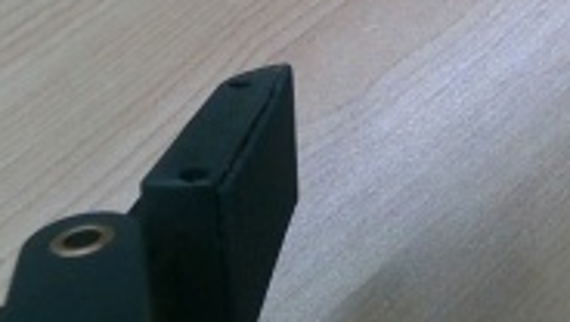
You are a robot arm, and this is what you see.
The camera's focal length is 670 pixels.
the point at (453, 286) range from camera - 12 centimeters
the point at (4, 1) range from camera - 18 centimeters
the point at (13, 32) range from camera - 17 centimeters
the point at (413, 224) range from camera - 13 centimeters
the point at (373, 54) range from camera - 15 centimeters
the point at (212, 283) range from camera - 8 centimeters
